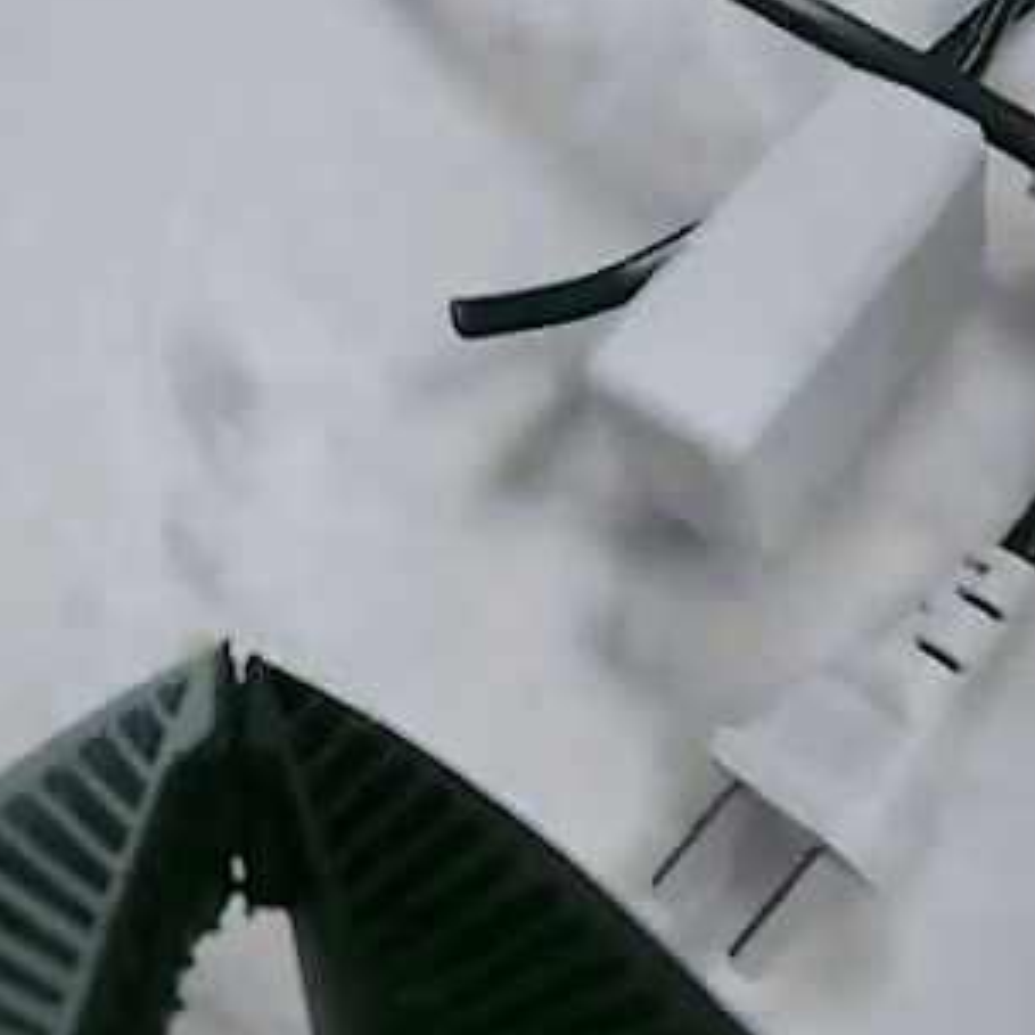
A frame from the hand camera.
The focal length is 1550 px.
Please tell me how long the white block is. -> Around 45 mm long.
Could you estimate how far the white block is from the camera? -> The white block sits about 140 mm away.
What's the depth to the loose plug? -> About 150 mm.
